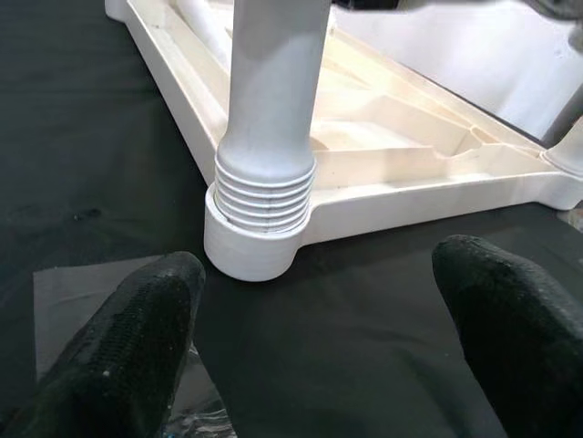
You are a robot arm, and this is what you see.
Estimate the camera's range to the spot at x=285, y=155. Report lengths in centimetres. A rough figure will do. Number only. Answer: 16
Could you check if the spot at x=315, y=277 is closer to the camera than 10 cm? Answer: no
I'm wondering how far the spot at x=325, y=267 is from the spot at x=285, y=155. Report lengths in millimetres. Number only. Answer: 91
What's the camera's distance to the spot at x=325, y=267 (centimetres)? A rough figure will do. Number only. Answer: 23
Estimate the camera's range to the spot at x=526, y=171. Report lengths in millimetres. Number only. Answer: 383
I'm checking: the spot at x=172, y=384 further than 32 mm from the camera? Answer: yes
